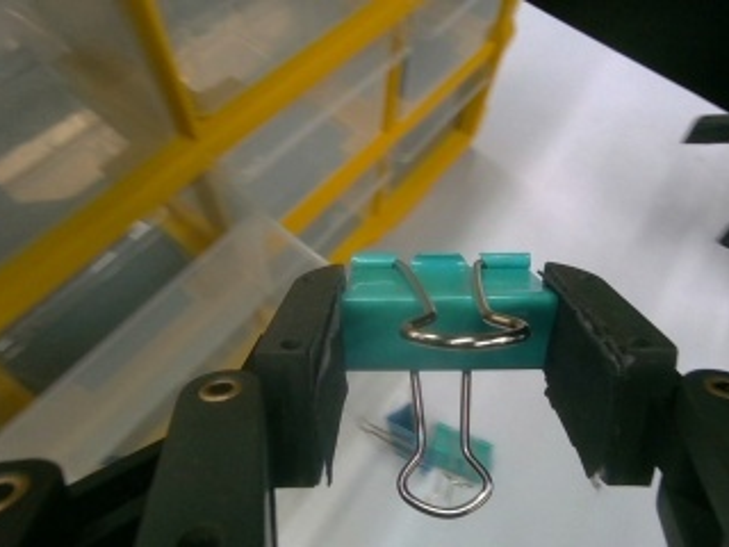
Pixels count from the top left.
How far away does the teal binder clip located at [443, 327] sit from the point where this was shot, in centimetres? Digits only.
9.5
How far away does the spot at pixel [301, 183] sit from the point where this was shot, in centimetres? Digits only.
26.2
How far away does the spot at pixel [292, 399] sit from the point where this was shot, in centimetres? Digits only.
7.3
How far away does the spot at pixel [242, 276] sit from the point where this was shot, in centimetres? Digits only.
19.3
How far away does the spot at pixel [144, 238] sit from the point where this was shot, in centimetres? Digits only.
26.3
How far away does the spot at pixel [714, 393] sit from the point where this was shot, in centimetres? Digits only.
6.3
